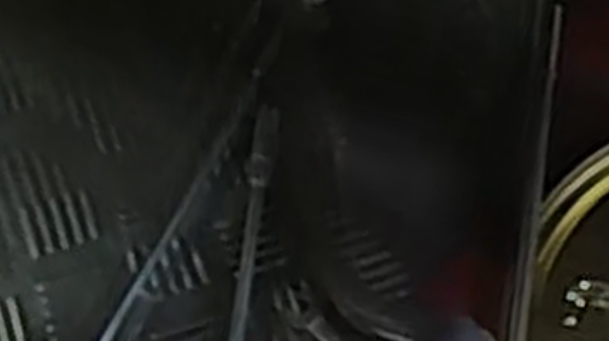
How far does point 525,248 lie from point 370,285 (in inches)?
3.16

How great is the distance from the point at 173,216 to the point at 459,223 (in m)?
0.152

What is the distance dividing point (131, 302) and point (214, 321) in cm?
4.5

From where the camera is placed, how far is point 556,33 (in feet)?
2.347

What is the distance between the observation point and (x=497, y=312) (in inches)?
25.01

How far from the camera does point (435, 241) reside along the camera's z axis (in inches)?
26.02

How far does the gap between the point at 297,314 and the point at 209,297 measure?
0.047 m

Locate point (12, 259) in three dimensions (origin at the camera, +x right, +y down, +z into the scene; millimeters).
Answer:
(-154, 47, 691)

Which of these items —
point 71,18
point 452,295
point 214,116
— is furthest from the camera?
point 71,18

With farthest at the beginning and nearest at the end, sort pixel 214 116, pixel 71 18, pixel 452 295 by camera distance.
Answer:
pixel 71 18, pixel 214 116, pixel 452 295

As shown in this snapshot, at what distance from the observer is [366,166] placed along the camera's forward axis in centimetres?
71.3

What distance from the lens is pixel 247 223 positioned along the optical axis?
2.233 ft

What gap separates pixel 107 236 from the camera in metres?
0.694

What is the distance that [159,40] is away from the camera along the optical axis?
0.751m

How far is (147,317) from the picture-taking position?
66.2 cm

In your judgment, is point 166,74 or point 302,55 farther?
point 166,74

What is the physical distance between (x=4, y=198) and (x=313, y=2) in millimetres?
212

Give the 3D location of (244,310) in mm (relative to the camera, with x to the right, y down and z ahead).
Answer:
(-30, 70, 650)

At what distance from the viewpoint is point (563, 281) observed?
646 millimetres

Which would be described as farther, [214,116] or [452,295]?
[214,116]

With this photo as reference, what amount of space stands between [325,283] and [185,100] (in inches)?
5.60

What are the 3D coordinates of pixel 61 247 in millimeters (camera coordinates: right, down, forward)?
(-129, 41, 694)
